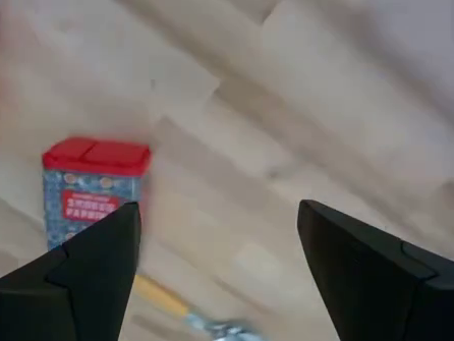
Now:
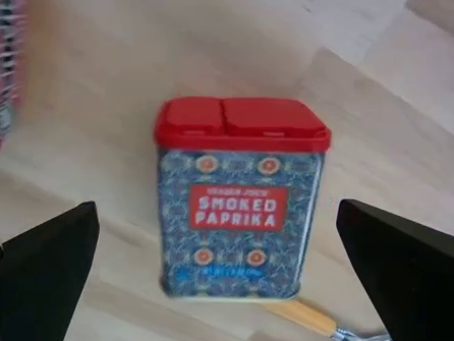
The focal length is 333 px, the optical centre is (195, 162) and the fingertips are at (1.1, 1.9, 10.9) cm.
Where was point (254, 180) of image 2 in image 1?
[99, 191]
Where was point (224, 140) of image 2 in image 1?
[78, 165]
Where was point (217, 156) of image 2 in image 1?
[75, 174]
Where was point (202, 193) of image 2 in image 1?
[69, 197]
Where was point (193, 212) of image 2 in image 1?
[65, 208]
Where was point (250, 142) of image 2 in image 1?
[93, 167]
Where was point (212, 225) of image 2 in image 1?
[76, 217]
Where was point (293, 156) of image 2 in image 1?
[119, 177]
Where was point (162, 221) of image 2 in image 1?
[46, 212]
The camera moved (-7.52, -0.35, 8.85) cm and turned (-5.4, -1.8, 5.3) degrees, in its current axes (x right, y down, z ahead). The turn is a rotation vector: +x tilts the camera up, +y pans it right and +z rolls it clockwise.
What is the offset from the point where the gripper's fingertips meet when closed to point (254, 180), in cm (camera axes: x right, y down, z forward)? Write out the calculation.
Same point in image 1: (99, 191)
Lens distortion: small
Without the rotation = (99, 191) rotated by (5.4, 1.8, -5.3) degrees = (112, 168)
Disparity in x = 112 - 254 = -142 px
Pixels from centre = 112 - 195 = -83 px
Depth = (focal length × move right - pixels from centre × move ahead) / disparity = (333 × (-7.52) - (-83) × 8.85) / (-142) = (-2504.16 - (-734.55)) / (-142) = -1769.61 / (-142) = 12.5 cm
Right of the camera = (x - centre x) × depth / focal length = (254 - 195) × 12.5 / 333 = 2.2 cm
Down from the camera = (y - centre y) × depth / focal length = (180 - 162) × 12.5 / 333 = 0.7 cm
Offset = (right, down, depth) - fingertips = (2.2, 0.7, 12.5) - (1.1, 1.9, 10.9) = (1.1, -1.2, 1.6) cm
Between the fingers? no
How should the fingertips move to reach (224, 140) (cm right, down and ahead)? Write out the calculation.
Same point in image 1: (78, 165)
Lens distortion: small
Without the rotation = (78, 165) rotated by (5.4, 1.8, -5.3) degrees = (89, 144)
Disparity in x = 89 - 224 = -135 px
Pixels from centre = 89 - 195 = -106 px
Depth = (focal length × move right - pixels from centre × move ahead) / disparity = (333 × (-7.52) - (-106) × 8.85) / (-135) = (-2504.16 - (-938.1)) / (-135) = -1566.06 / (-135) = 11.6 cm
Right of the camera = (x - centre x) × depth / focal length = (224 - 195) × 11.6 / 333 = 1.0 cm
Down from the camera = (y - centre y) × depth / focal length = (140 - 162) × 11.6 / 333 = -0.8 cm
Offset = (right, down, depth) - fingertips = (1.0, -0.8, 11.6) - (1.1, 1.9, 10.9) = (-0.1, -2.7, 0.7) cm
Between the fingers? no
